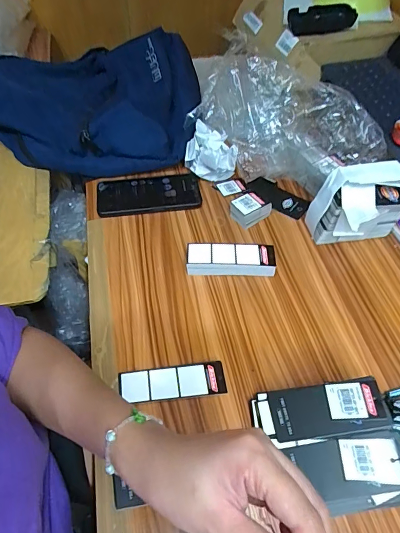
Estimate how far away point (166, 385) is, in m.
0.408
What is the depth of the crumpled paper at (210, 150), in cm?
59.8
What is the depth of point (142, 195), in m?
0.594
